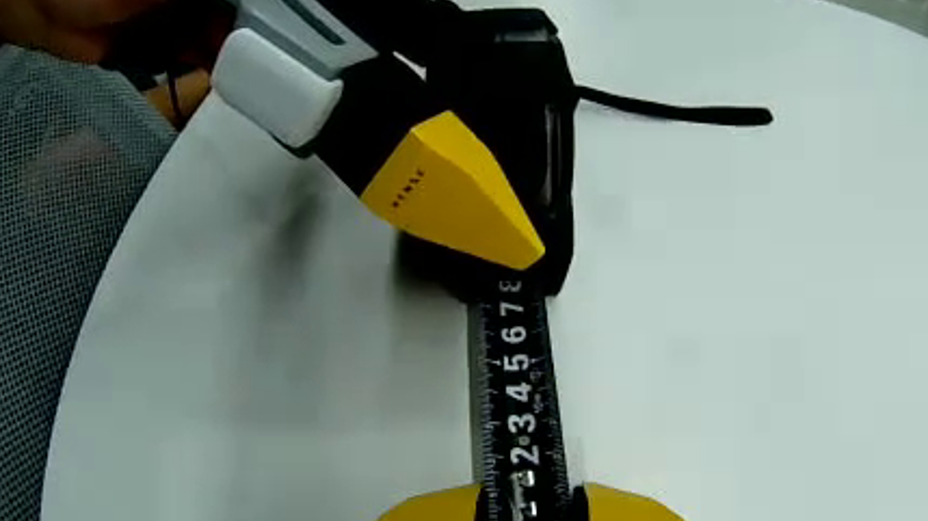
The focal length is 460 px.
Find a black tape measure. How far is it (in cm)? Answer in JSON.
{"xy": [524, 478], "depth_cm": 11.0}
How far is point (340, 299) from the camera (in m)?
0.171
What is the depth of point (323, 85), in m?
0.093
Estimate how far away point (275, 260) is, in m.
0.182
